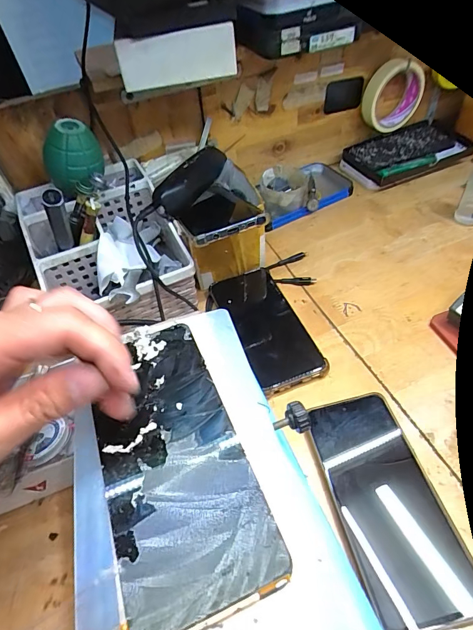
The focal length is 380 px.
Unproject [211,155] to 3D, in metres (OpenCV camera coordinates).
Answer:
(-0.031, -0.194, 0.458)

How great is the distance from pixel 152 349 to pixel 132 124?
347 mm

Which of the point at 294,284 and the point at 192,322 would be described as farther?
the point at 294,284

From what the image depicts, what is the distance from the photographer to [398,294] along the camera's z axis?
1.392 ft

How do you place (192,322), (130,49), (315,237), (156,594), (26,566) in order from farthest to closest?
(315,237) > (130,49) > (26,566) > (192,322) > (156,594)

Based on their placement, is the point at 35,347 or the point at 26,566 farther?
the point at 26,566

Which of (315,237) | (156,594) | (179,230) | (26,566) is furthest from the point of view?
(315,237)

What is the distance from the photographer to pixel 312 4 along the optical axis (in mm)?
318

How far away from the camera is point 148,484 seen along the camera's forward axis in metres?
0.190

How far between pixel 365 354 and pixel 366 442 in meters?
0.099

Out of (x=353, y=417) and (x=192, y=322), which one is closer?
(x=192, y=322)

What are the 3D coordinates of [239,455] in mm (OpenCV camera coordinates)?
(2, 73, 195)

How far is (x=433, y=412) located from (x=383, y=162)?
375mm

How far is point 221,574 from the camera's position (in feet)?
0.529

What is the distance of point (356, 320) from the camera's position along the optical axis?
1.355ft

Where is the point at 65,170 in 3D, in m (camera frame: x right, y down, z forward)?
(-0.179, -0.152, 0.396)

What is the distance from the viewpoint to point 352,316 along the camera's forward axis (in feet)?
1.366

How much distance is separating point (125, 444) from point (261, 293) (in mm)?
336

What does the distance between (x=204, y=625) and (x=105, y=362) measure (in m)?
0.116

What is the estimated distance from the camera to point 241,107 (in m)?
0.496

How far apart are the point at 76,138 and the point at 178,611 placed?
1.324 feet

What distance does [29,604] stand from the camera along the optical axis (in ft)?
0.898

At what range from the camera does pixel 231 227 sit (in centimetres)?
35.4
